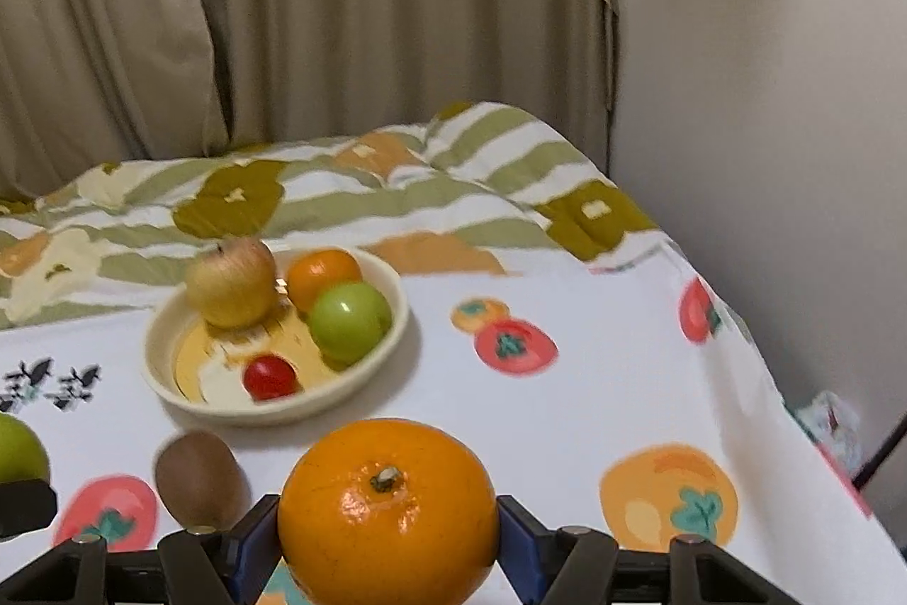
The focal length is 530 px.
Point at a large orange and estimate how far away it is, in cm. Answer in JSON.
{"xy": [389, 508], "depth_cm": 11.0}
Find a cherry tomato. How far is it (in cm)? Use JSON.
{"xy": [271, 376], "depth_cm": 32.9}
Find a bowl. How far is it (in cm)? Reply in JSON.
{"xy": [164, 335], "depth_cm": 38.5}
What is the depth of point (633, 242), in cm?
72.2
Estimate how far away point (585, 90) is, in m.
1.206
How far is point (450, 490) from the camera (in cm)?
11.5
